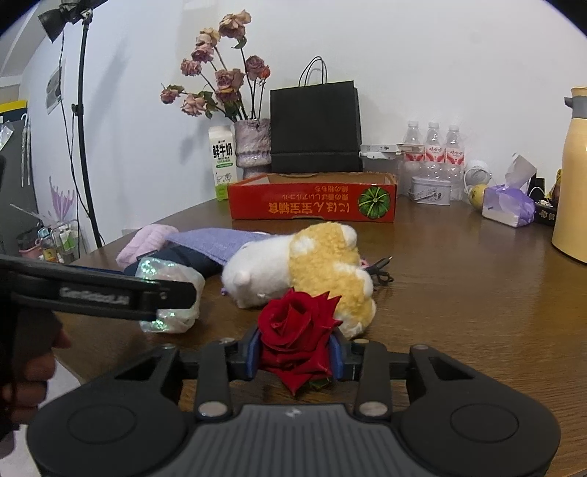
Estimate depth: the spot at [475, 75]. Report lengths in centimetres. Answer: 52.5 centimetres.
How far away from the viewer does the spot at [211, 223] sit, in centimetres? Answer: 54.1 centimetres.
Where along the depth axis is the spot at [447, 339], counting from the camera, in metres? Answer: 0.184 metres.
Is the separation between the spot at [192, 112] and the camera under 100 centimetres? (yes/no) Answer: Yes.
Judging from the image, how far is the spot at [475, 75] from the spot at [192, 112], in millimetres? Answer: 847 millimetres.
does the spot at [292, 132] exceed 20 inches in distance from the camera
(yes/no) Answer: Yes.
